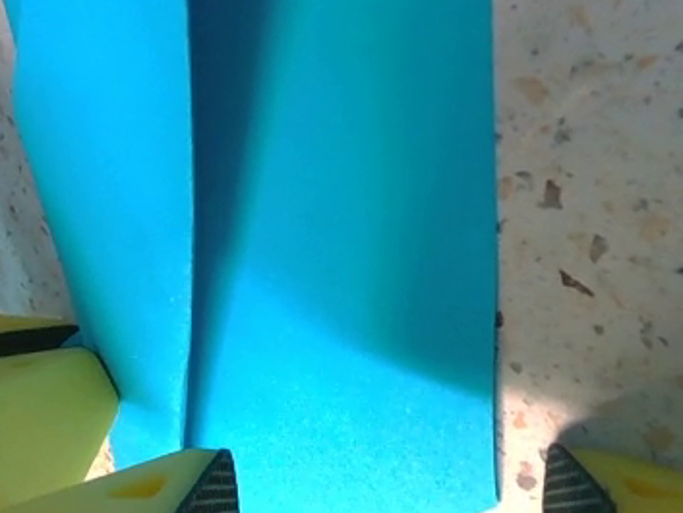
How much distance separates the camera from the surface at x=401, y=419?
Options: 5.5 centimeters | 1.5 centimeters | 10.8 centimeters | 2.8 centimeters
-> 10.8 centimeters
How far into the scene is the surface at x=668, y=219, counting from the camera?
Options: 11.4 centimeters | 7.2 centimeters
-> 7.2 centimeters
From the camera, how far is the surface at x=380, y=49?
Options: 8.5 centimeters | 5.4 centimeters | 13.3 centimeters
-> 8.5 centimeters
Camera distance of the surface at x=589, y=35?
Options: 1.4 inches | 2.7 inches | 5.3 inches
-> 2.7 inches
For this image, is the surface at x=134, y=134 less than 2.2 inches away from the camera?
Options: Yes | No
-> No
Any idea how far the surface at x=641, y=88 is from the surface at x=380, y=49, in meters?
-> 0.030 meters
